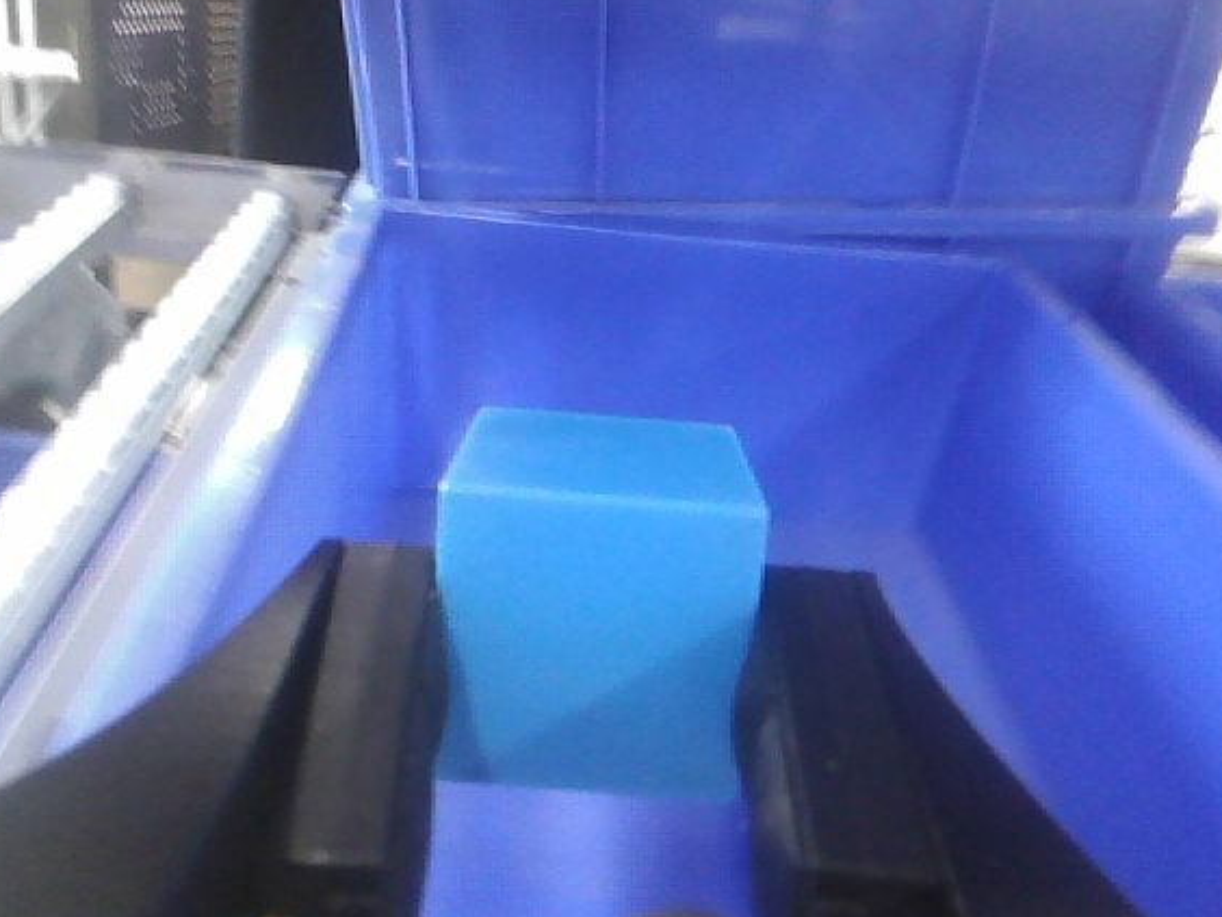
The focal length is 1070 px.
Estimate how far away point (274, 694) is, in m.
0.085
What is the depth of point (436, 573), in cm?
11.4
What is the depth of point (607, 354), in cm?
58.4
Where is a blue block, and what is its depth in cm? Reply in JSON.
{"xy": [599, 536], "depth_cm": 11.3}
